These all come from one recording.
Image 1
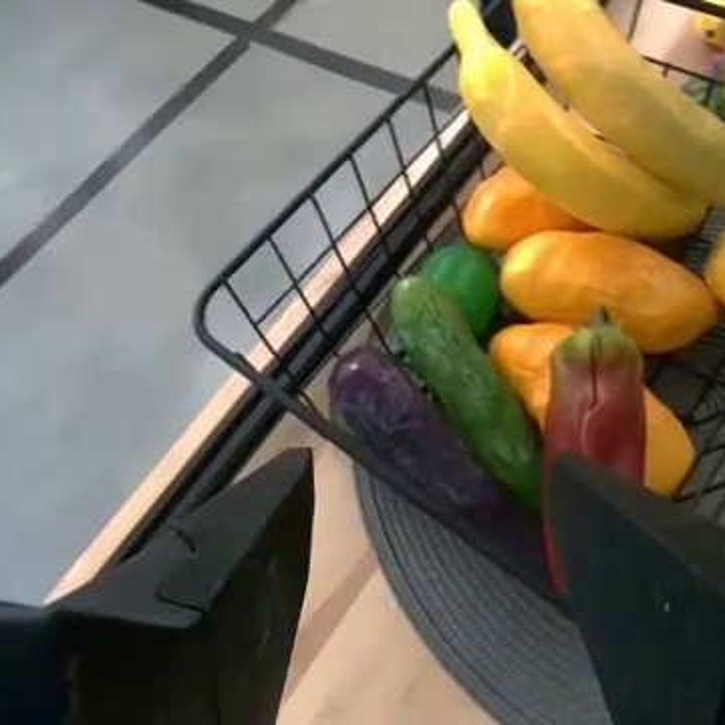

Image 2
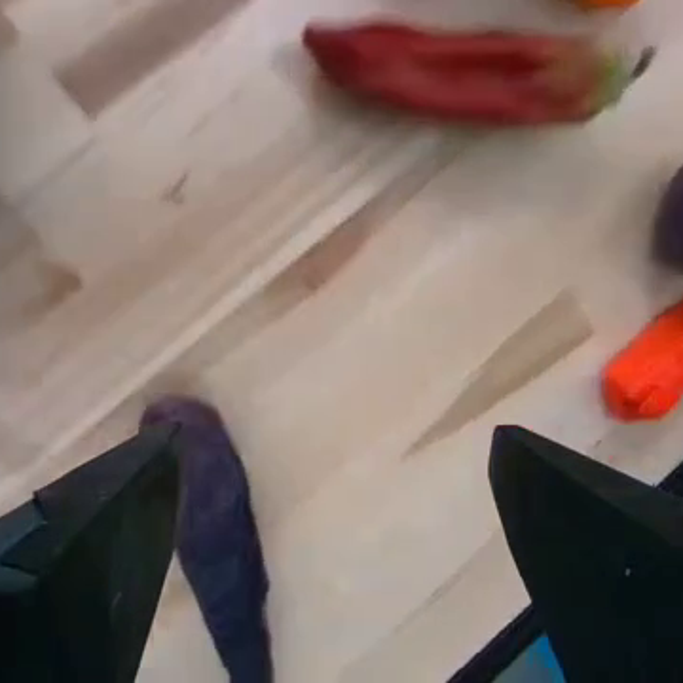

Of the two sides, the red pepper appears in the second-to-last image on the right.
